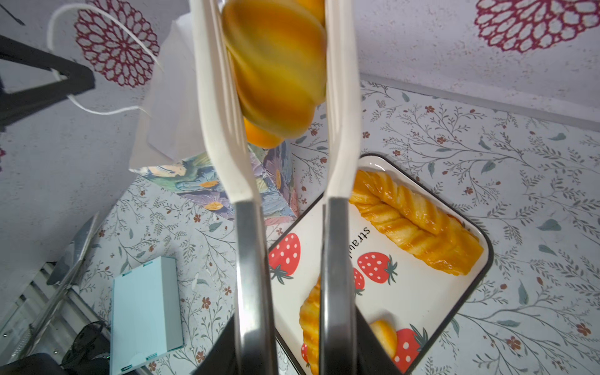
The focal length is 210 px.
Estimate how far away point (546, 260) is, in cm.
32.3
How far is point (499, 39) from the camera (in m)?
0.379
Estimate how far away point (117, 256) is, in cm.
47.1
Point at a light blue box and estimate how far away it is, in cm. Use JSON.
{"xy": [147, 333], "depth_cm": 35.5}
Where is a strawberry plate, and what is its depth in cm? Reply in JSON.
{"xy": [407, 293], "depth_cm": 33.9}
